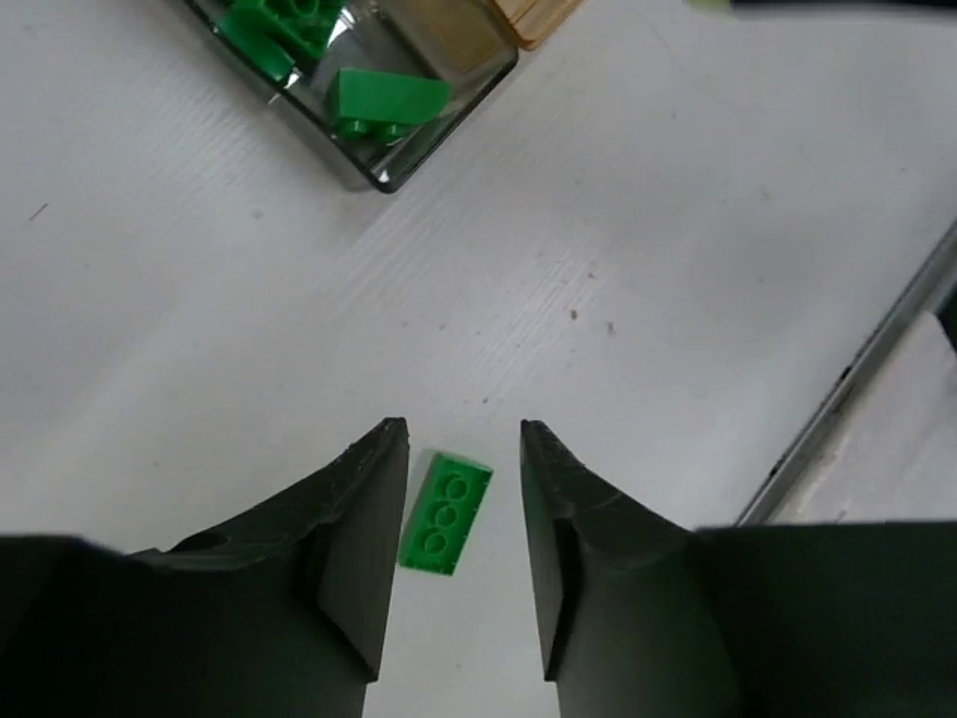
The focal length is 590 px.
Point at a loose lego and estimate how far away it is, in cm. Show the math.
Position in the image: (446, 513)
Endpoints: (420, 570), (465, 458)
Apparent size = sqrt((465 - 420)^2 + (570 - 458)^2) = 121 px
Real size: about 6.7 cm
Distance = focal length * real size / apparent size = 590 * 6.7 / 121 = 32.7 cm
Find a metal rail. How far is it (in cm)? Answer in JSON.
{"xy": [860, 395], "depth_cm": 44.4}
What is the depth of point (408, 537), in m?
0.316
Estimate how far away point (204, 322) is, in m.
0.260
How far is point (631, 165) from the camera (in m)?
0.330
